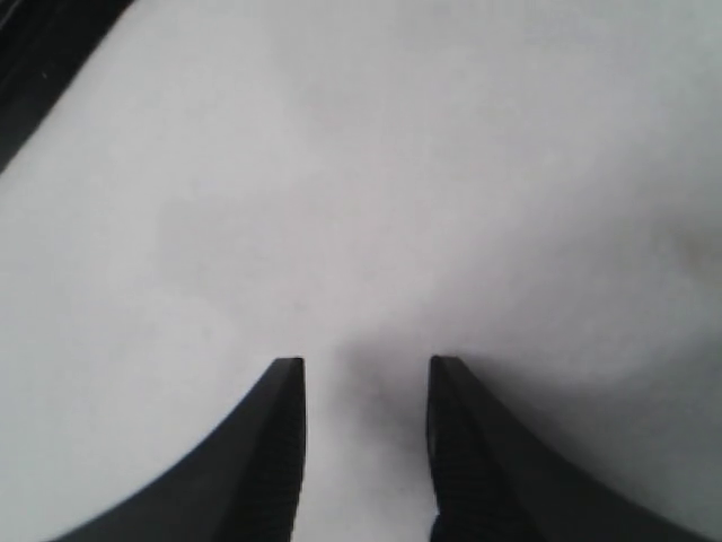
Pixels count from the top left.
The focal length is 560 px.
What distance is point [420, 132] from the camera at? In cm, please.

I'd say 12.9 cm.

Which object, point [41, 129] or point [536, 75], has more distance to the camera?

That's point [41, 129].

Between point [158, 210] and point [484, 26], what's closest to the camera?

Point [484, 26], by the look of it.

What's the z-distance of point [67, 294] from the camera? In cm, please.

Point [67, 294] sits about 18.5 cm away.

Distance of point [518, 379] from the lens? In cm, please.

It's about 12.1 cm away.

Find the distance between point [420, 132] and point [67, 294]. In cm, please.

My estimate is 13.1 cm.

